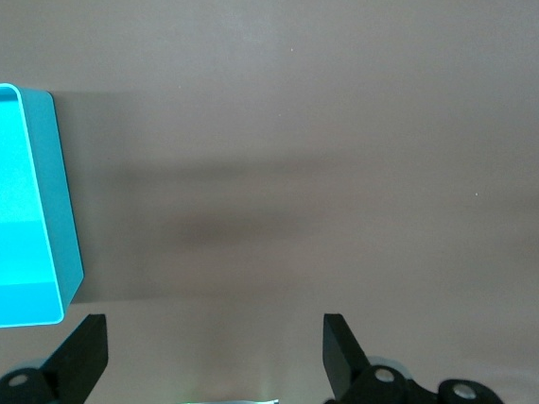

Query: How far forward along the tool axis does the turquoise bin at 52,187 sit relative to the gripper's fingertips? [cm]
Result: 33.7
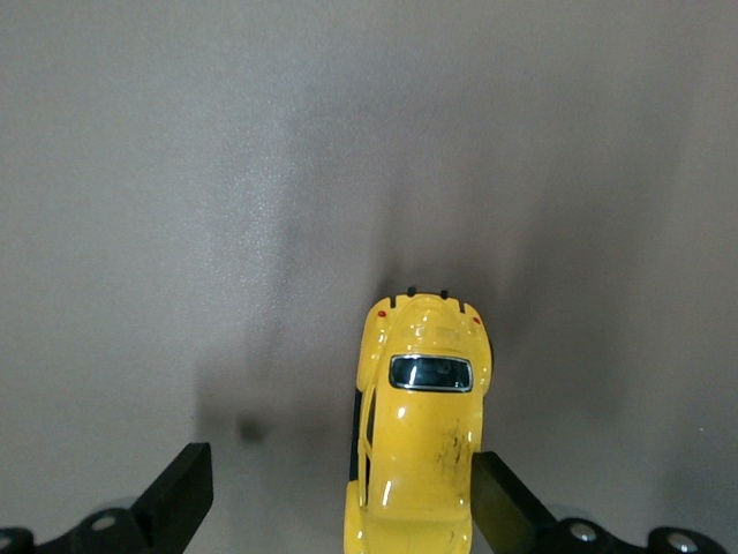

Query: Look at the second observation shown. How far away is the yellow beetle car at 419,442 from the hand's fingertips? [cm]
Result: 3.9
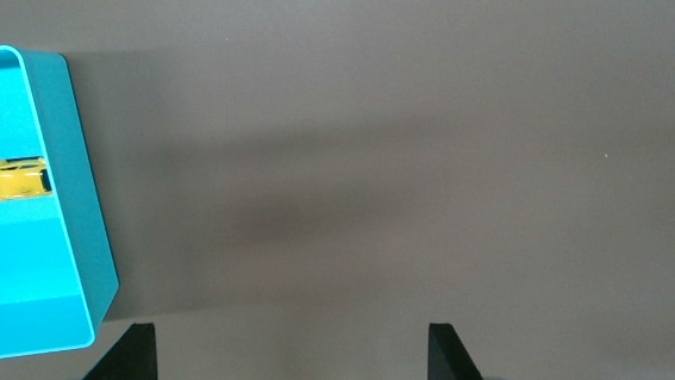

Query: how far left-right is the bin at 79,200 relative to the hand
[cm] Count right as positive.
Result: -25.7
